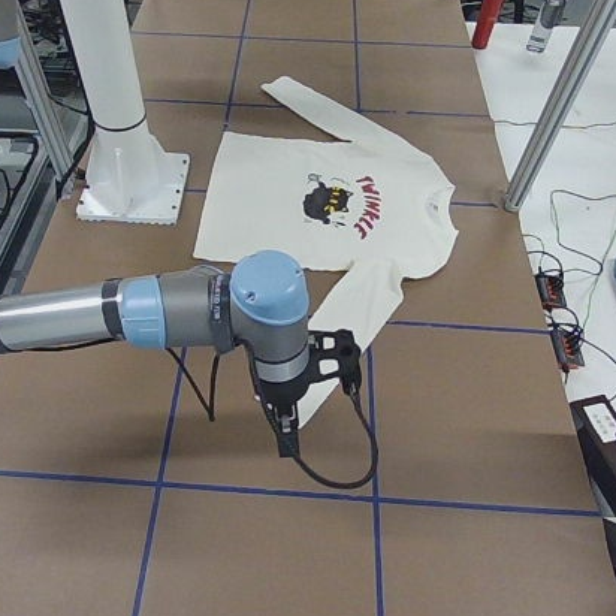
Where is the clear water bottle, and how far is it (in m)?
(549, 15), 1.985 m
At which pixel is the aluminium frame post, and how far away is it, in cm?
(607, 8), 101.8 cm
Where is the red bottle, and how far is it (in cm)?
(491, 8), 197.1 cm
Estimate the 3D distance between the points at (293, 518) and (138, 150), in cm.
91.3
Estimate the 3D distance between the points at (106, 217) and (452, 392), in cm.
93.3
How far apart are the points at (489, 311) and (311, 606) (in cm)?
74.7
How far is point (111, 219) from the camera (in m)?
1.41
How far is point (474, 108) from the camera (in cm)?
171.4
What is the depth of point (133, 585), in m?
0.93
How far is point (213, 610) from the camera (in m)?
0.90
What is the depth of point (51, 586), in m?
0.92
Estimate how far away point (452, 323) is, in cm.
123.7
